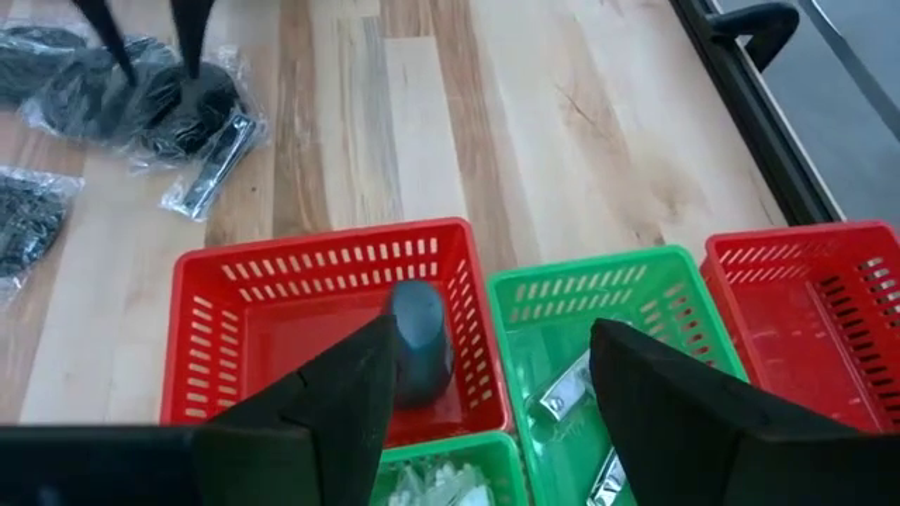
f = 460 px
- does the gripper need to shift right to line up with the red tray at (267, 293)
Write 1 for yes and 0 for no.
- 0
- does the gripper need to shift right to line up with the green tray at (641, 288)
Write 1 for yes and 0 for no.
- 1
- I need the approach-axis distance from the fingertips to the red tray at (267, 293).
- Still 147 mm.
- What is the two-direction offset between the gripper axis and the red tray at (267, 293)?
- In the end effector's frame, pointing the fingers straight at the red tray at (267, 293) calls for a shift of 119 mm to the left and 59 mm down.
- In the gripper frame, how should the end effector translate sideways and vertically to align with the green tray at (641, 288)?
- It's 102 mm to the right and 57 mm down.
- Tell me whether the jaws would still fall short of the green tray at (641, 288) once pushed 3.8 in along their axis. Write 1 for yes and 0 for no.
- 1
